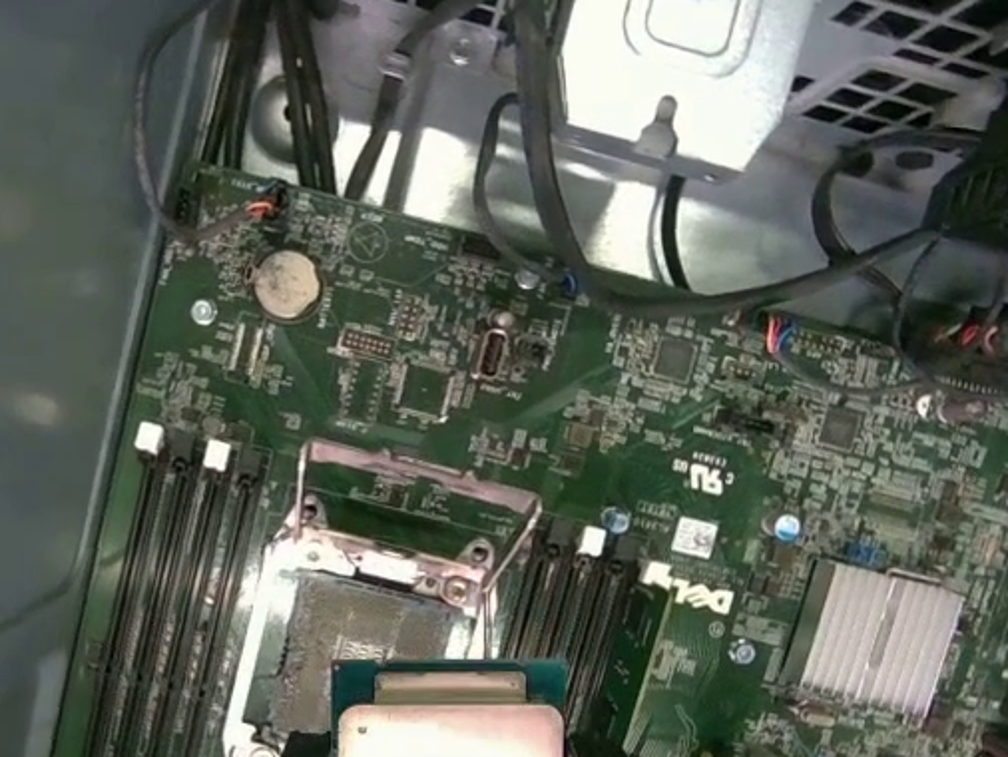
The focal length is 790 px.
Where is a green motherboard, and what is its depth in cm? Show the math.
Position in the image: (337, 323)
Edge pixels: (107, 505), (1004, 693)
Size in pixels = sqrt((1004 - 107)^2 + (693 - 505)^2) = 916 px
Physical size: about 30.6 cm
Depth = focal length * physical size / size in pixels = 790 * 30.6 / 916 = 26.4 cm
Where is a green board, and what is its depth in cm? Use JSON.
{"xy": [666, 423], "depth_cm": 25.4}
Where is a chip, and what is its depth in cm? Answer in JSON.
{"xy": [674, 361], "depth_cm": 25.2}
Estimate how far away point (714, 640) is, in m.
0.261
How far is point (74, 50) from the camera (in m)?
0.163
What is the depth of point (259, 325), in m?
0.248
